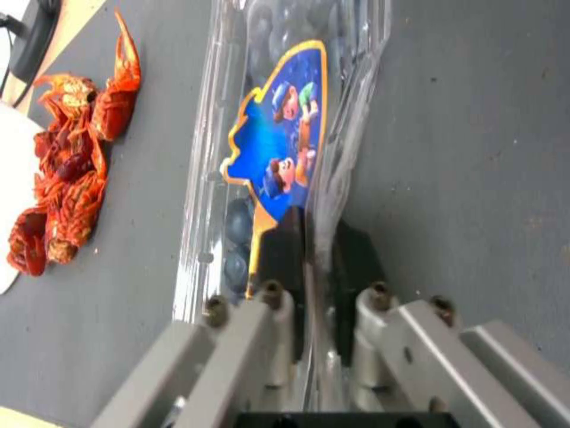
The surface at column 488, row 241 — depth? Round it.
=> Approximately 0.10 metres.
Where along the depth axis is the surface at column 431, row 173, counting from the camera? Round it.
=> Approximately 0.12 metres.
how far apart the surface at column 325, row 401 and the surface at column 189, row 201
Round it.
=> Approximately 0.14 metres.
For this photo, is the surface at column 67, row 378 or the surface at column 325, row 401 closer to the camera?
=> The surface at column 325, row 401.
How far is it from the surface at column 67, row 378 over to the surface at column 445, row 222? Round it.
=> Approximately 0.31 metres.
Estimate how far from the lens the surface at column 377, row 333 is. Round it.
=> Approximately 0.09 metres.
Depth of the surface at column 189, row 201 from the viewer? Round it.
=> Approximately 0.20 metres.
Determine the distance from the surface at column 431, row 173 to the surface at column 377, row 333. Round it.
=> Approximately 0.06 metres.
